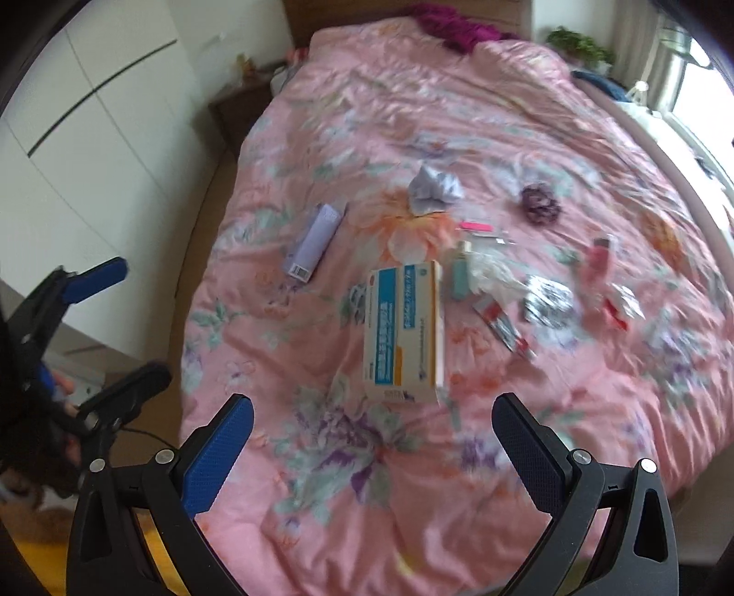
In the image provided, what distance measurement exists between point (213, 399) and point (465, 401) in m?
0.32

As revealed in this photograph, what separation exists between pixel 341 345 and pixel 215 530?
0.924 feet

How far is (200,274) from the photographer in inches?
44.11

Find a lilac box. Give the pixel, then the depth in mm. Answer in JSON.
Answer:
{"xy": [317, 243], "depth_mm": 394}

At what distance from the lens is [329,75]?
2.485 feet

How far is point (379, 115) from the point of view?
579 millimetres

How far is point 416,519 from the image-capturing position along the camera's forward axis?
0.22 meters

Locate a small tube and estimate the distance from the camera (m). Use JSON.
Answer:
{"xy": [505, 326], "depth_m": 0.278}

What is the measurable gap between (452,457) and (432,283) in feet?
0.56

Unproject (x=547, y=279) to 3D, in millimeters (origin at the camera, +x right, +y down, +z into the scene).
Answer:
(224, -46, 308)

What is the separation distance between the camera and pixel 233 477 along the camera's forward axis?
10.21 inches

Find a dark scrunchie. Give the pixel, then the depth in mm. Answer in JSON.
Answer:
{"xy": [542, 202], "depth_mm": 351}

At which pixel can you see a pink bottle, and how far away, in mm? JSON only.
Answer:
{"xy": [599, 262], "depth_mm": 314}

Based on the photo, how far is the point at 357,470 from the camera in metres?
0.29

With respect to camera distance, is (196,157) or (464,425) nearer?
(464,425)

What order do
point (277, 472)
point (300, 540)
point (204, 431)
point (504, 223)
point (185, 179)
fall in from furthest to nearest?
point (185, 179)
point (504, 223)
point (277, 472)
point (300, 540)
point (204, 431)

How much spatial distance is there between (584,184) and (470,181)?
0.29m

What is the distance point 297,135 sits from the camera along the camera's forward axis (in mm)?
629

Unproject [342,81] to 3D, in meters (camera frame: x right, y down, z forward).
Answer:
(-0.098, -0.796, 0.712)

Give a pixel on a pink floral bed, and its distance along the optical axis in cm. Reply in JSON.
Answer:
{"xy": [367, 482], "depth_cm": 28.2}

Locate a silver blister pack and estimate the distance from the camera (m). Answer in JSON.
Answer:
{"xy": [546, 300], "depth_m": 0.294}

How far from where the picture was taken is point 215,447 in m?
0.08

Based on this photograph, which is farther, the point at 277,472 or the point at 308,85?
the point at 308,85
